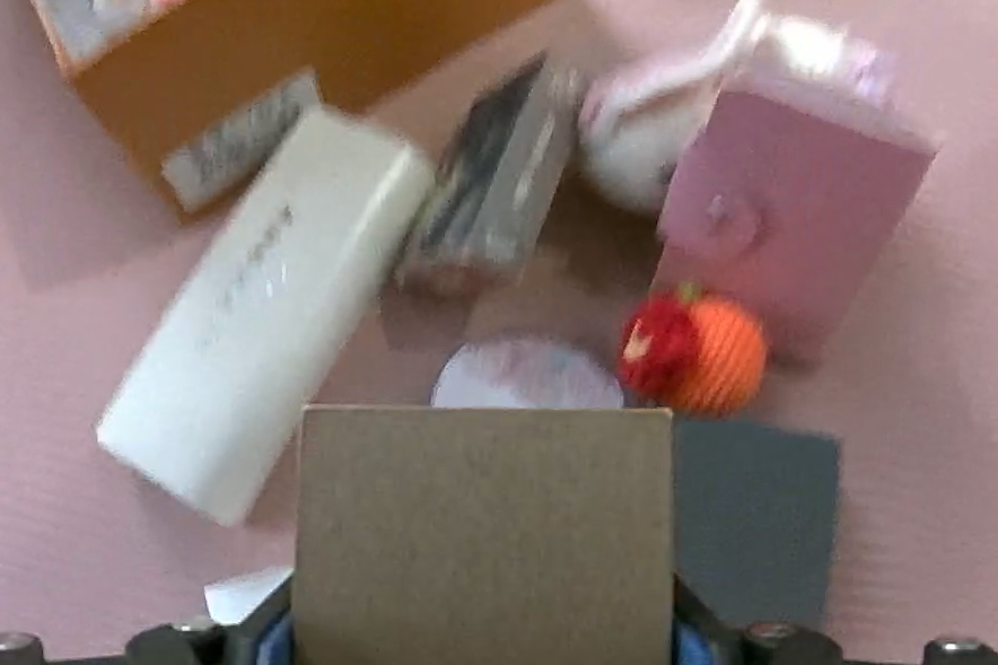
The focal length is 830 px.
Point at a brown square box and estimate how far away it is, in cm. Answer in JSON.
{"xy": [484, 589], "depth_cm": 10.8}
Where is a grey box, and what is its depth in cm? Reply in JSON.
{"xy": [761, 522], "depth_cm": 25.6}
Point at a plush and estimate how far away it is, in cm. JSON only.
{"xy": [659, 115], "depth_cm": 27.1}
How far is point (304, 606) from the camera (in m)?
0.107
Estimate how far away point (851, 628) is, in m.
0.262
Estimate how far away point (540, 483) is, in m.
0.110
